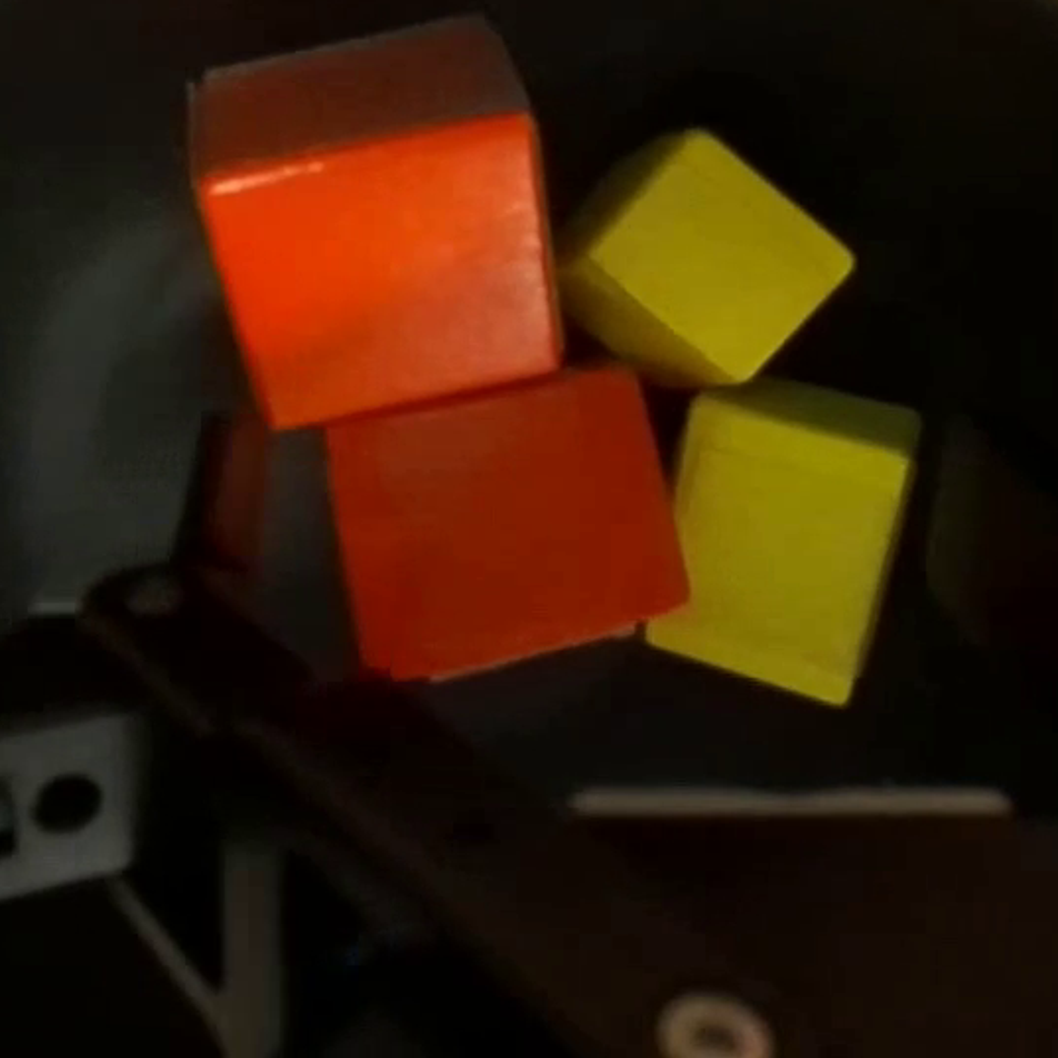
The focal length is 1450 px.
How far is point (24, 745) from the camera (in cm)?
11.0
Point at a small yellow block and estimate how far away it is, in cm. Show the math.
Pixel: (704, 264)
Endpoints: (600, 191), (781, 343)
Apparent size = sqrt((781 - 600)^2 + (343 - 191)^2) = 236 px
Physical size ≈ 2.9 cm
Distance from the camera = focal length * physical size / apparent size = 1450 * 2.9 / 236 = 17.8 cm
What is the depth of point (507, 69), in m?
0.156
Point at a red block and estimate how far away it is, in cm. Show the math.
Pixel: (503, 511)
Endpoints: (344, 560), (665, 488)
Apparent size = sqrt((665 - 344)^2 + (560 - 488)^2) = 329 px
Physical size ≈ 4.0 cm
Distance from the camera = focal length * physical size / apparent size = 1450 * 4.0 / 329 = 17.6 cm
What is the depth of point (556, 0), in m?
0.162
